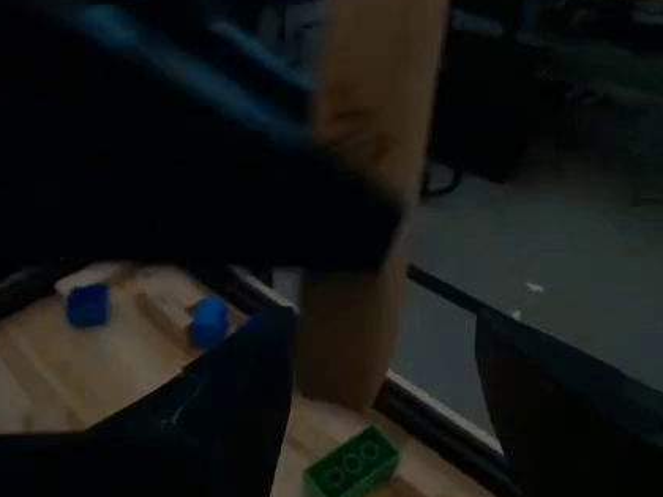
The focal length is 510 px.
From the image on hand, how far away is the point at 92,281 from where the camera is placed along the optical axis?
502 mm

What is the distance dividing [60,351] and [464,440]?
349mm

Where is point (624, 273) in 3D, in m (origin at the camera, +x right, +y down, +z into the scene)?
(1.082, 0.093, 1.861)

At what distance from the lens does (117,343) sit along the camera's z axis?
0.46 meters

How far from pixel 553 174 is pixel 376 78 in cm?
259.2

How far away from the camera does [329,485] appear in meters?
0.34

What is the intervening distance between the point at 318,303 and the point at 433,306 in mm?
1665

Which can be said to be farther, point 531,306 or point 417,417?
point 531,306

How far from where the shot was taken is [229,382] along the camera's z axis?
0.07m

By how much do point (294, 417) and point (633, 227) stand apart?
83.86 inches

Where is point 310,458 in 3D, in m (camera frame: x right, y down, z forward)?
(-0.016, 0.156, 0.383)

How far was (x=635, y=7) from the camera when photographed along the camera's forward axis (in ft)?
6.71

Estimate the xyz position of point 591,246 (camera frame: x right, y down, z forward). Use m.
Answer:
(1.018, -0.006, 1.979)

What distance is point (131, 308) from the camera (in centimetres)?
49.8

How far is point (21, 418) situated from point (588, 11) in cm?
248.8

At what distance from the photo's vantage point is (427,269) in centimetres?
185.3

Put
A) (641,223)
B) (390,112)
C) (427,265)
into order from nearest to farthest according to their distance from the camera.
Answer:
(390,112) < (427,265) < (641,223)

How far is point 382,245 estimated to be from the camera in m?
0.07

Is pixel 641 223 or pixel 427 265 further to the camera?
pixel 641 223

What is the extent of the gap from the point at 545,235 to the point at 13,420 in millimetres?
1976

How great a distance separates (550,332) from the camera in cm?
162.3

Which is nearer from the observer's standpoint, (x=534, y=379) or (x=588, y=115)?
(x=534, y=379)

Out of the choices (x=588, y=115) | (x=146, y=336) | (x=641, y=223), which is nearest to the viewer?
(x=146, y=336)
